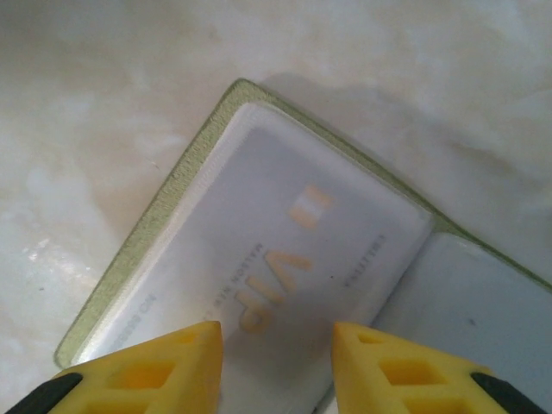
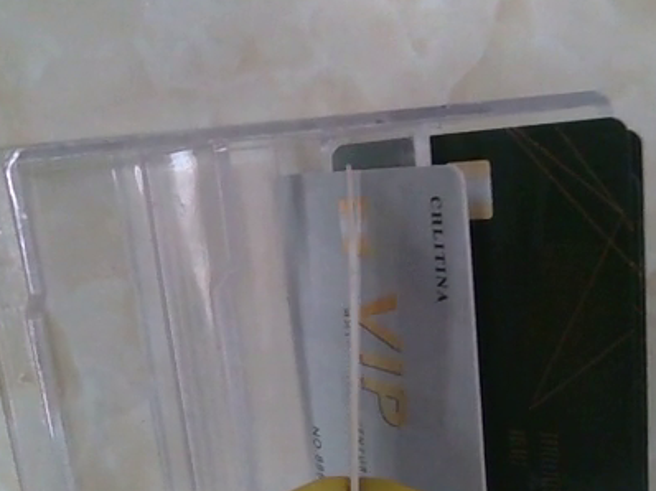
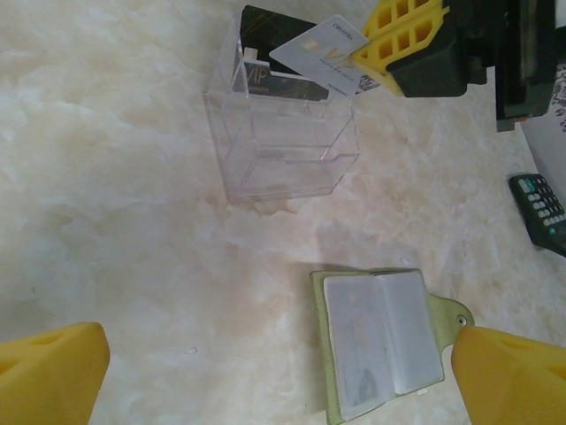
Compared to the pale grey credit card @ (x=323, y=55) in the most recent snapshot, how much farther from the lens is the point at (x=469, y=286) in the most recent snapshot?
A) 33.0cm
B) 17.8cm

B) 17.8cm

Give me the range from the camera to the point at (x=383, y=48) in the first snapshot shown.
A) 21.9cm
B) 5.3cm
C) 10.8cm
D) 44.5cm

C) 10.8cm

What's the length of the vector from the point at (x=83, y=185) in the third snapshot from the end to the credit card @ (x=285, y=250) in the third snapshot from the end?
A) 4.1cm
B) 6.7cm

B) 6.7cm

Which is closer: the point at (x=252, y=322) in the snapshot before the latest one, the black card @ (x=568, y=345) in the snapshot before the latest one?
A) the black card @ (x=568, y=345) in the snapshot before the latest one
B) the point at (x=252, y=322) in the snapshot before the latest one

A) the black card @ (x=568, y=345) in the snapshot before the latest one

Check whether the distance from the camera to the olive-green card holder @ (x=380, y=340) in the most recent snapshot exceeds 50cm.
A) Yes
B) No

B) No

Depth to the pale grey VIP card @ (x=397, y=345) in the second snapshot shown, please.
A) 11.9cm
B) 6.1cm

A) 11.9cm

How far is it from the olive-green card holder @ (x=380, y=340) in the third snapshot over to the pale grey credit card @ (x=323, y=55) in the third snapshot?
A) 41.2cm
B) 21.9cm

B) 21.9cm

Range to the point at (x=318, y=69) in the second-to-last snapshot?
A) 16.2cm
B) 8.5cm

A) 16.2cm

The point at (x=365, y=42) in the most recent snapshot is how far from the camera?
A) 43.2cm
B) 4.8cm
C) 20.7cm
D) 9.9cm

C) 20.7cm

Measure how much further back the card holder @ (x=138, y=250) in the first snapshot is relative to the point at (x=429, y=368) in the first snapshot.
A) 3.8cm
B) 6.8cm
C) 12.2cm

A) 3.8cm

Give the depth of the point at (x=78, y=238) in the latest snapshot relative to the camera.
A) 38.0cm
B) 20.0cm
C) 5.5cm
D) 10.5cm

B) 20.0cm

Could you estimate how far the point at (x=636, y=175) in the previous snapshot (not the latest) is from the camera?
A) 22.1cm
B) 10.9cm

B) 10.9cm

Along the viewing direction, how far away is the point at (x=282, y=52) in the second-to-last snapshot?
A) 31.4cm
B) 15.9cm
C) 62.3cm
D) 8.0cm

B) 15.9cm

